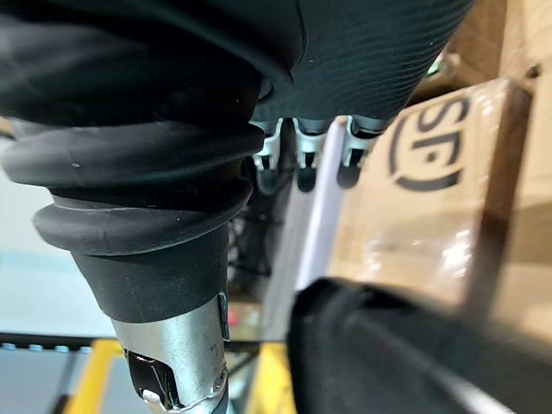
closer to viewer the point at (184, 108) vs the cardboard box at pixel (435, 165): point at (184, 108)
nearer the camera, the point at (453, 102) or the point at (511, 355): point at (511, 355)
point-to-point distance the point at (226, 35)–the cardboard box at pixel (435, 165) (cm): 19
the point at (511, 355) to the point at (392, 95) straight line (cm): 15
